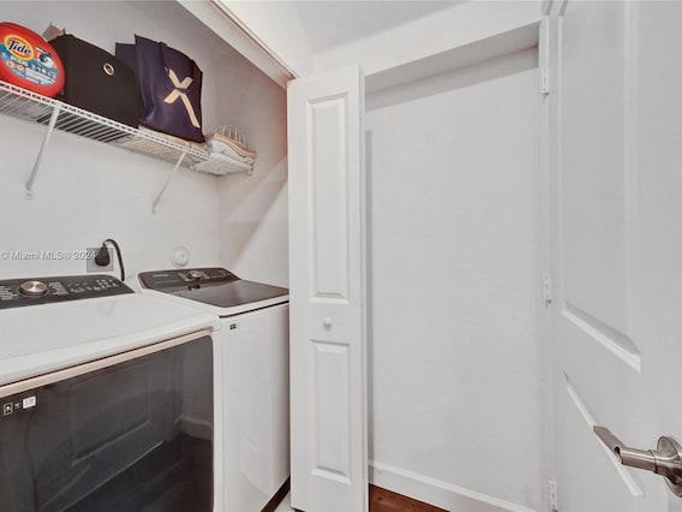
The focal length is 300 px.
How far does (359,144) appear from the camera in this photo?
136 cm

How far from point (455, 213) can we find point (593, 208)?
0.83m

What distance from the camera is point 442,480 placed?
1592 millimetres

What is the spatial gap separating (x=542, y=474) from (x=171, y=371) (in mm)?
1643

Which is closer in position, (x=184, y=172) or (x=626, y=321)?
(x=626, y=321)

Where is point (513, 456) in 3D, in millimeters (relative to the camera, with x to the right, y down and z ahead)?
(809, 945, 1454)

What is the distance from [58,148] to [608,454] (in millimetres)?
2097

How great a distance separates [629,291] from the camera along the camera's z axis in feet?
1.82

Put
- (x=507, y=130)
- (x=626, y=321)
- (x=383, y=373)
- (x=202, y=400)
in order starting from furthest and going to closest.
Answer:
(x=383, y=373), (x=507, y=130), (x=202, y=400), (x=626, y=321)

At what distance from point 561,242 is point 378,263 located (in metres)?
0.86

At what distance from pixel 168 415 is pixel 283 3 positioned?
1.80 metres

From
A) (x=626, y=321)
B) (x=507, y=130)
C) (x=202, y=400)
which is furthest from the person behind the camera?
(x=507, y=130)

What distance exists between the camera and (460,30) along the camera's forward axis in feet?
4.52

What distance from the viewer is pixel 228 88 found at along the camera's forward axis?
202 cm

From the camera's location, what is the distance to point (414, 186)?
1.64m

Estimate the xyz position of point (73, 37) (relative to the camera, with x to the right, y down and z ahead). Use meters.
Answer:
(-1.06, -0.86, 1.13)

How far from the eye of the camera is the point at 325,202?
1.43 metres

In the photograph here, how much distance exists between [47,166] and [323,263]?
1.26m

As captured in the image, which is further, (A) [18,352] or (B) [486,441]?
(B) [486,441]

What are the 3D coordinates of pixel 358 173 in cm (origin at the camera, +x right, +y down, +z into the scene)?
(8, -38, 137)

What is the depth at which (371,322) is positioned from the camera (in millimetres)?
1734

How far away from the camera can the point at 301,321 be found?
4.84 feet

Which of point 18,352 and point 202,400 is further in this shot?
point 202,400
